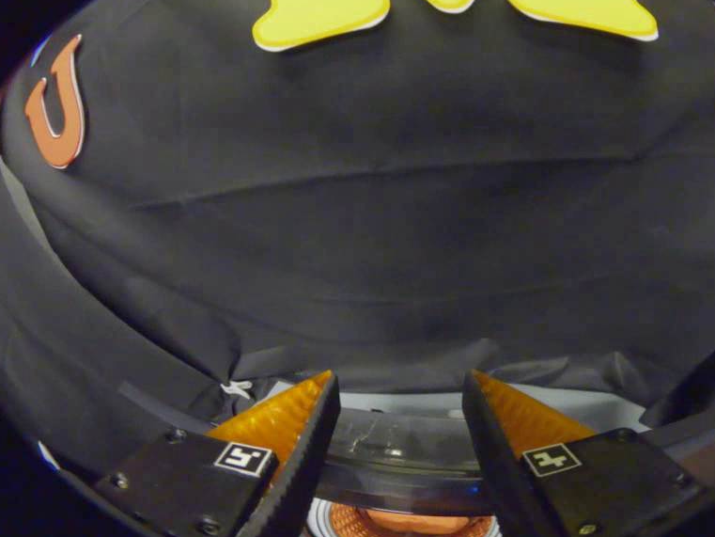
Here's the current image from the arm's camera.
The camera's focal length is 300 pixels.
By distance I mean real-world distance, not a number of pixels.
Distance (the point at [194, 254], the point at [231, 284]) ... 103 mm
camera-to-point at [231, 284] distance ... 557 mm
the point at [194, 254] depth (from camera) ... 496 mm
